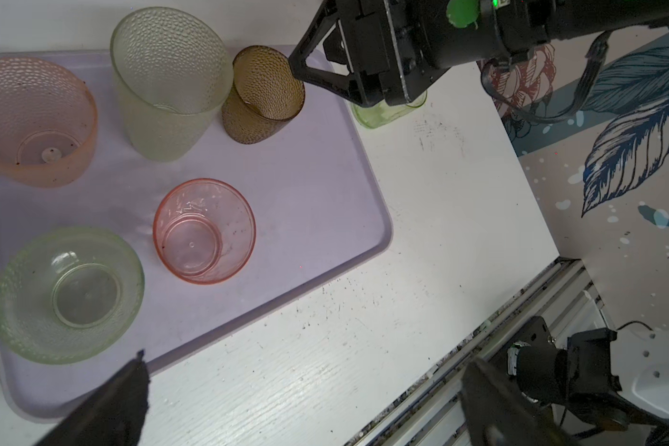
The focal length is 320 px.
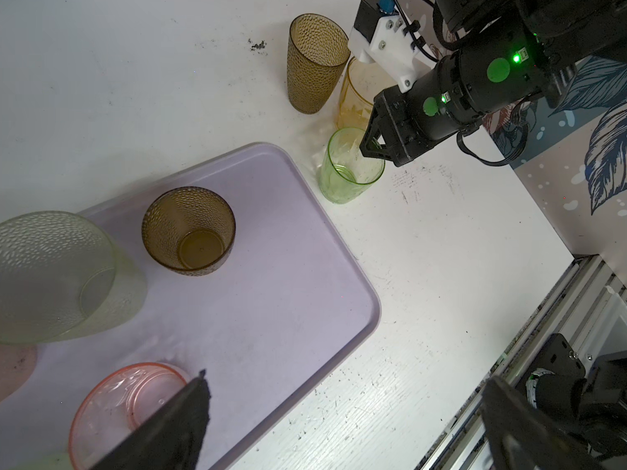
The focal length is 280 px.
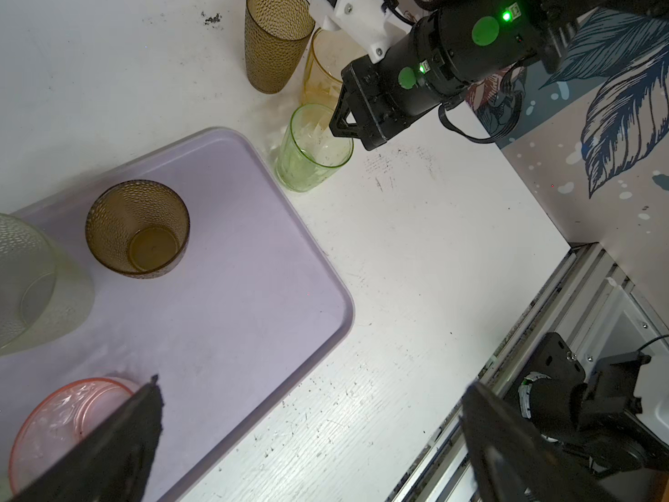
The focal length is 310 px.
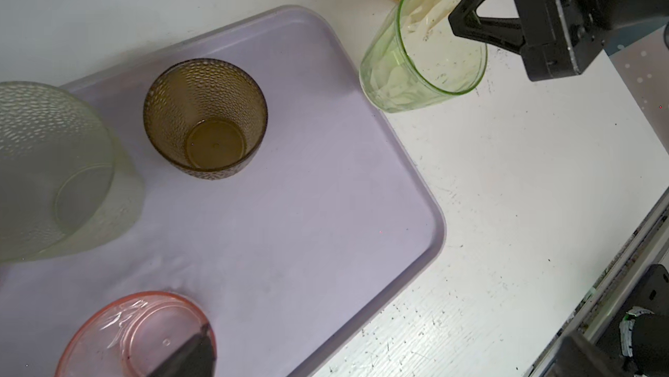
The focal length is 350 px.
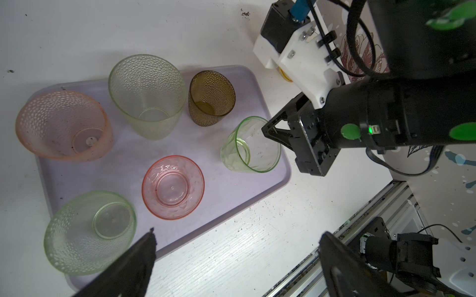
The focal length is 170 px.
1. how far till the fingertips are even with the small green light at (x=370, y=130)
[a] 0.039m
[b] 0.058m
[b]
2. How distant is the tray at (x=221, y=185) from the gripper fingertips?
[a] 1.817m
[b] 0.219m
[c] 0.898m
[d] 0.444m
[b]
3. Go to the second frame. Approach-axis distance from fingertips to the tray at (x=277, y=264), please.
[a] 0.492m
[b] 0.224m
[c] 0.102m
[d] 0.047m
[b]
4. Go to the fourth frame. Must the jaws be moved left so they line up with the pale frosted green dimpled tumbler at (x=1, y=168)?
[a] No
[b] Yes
[b]
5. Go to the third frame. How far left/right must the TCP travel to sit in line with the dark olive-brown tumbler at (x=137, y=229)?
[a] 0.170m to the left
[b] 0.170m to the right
[a]
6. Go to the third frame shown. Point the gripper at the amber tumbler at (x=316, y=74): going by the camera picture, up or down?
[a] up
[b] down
[a]
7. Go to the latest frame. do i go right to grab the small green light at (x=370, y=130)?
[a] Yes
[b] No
[a]
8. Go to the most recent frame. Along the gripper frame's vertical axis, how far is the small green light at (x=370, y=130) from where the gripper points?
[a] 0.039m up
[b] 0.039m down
[a]
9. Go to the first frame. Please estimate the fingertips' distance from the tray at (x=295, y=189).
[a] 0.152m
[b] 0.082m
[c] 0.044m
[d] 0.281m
[d]
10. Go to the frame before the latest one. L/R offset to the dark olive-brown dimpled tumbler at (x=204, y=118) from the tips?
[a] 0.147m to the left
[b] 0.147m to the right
[a]
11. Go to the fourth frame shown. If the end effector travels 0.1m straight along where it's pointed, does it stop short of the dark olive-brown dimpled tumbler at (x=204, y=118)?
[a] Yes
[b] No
[a]
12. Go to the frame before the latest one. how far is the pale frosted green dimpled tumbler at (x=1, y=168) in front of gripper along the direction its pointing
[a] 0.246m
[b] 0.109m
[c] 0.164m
[b]
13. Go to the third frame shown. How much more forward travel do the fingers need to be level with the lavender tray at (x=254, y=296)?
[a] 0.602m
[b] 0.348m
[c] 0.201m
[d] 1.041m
[c]
